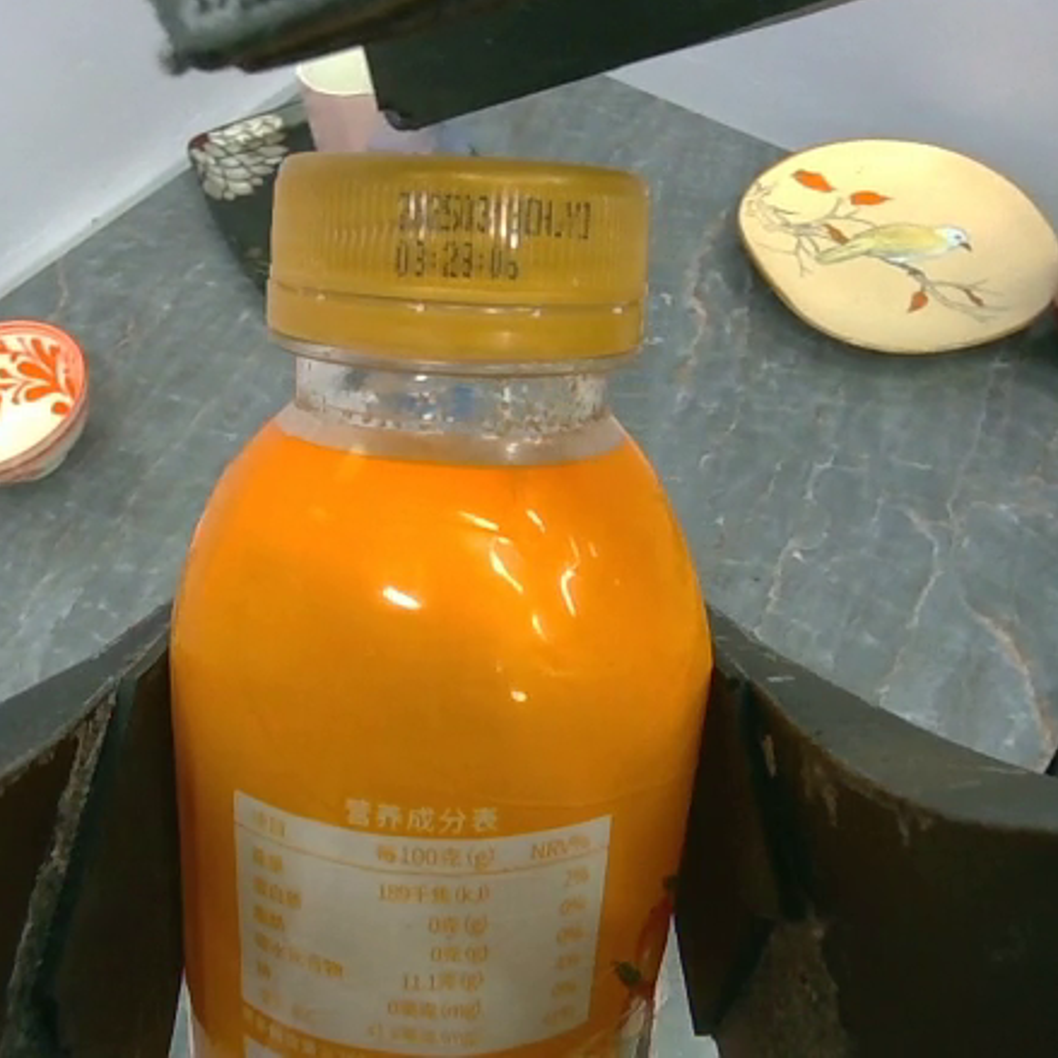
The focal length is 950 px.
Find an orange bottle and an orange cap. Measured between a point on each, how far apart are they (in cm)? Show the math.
Orange bottle: at (437, 697), depth ~ 8.3 cm
Orange cap: at (456, 263), depth ~ 8.5 cm
Offset across the image ~ 3.9 cm
Depth offset = 8.5 - 8.3 = 0.2 cm
Total distance = sqrt(offset across the image**2 + depth offset**2) = sqrt(3.9**2 + 0.2**2) = 3.9 cm
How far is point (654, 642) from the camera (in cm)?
9.2
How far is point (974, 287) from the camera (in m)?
0.608
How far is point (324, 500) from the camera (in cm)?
9.0
